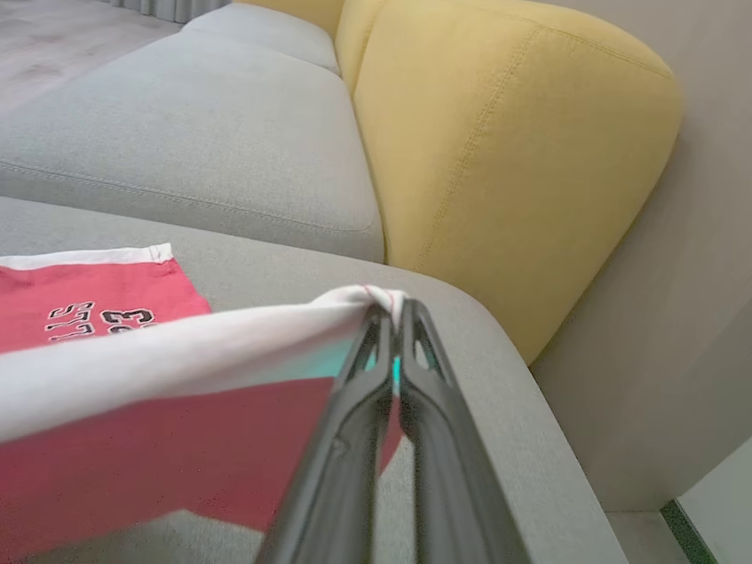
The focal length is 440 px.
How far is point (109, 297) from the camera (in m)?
0.315
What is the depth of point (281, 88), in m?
1.021
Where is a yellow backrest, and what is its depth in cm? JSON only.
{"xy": [518, 105], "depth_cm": 52.3}
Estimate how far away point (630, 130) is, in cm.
55.2
